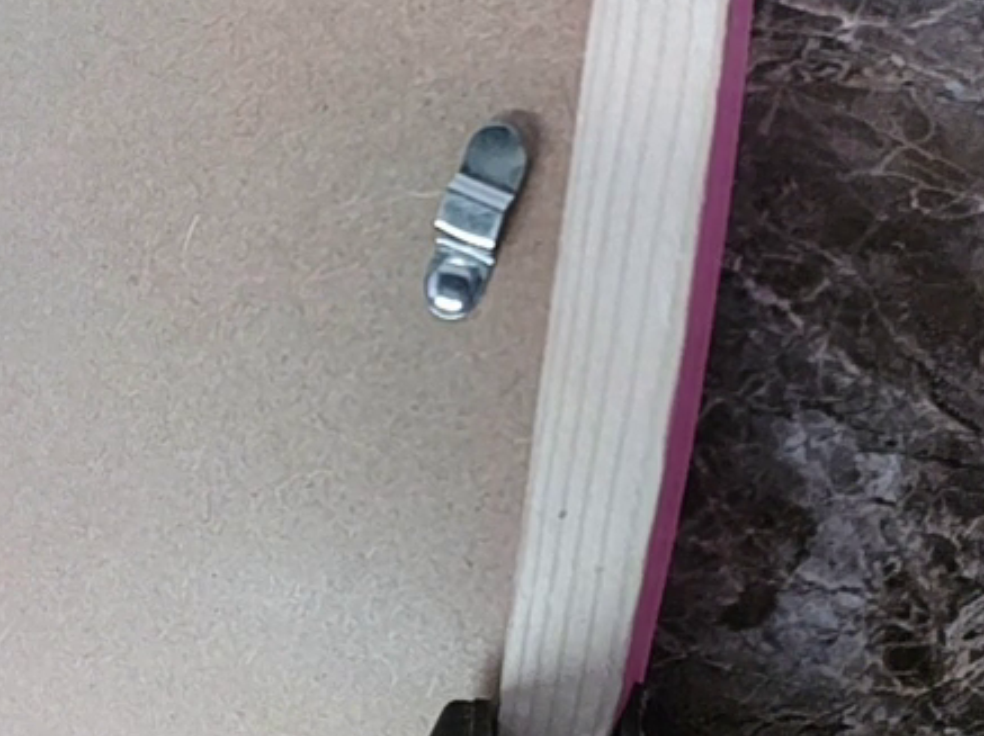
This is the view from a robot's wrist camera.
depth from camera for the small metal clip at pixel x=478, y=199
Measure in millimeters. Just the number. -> 92
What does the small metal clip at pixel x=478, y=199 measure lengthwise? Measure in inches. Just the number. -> 1.0
